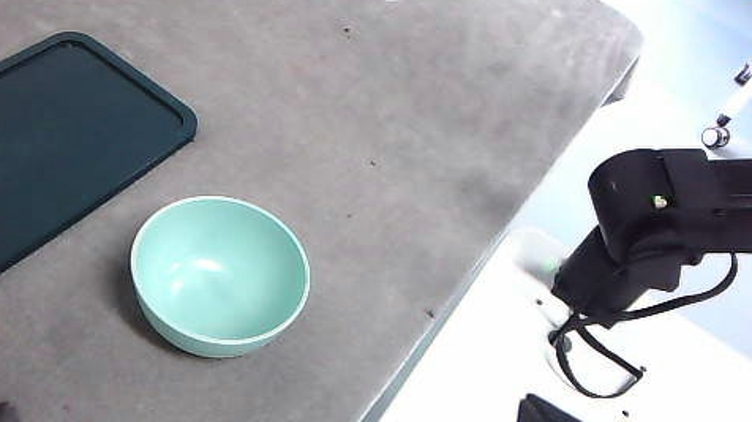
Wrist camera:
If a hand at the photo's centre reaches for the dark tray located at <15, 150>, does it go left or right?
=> left
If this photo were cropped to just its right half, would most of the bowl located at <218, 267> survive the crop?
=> no
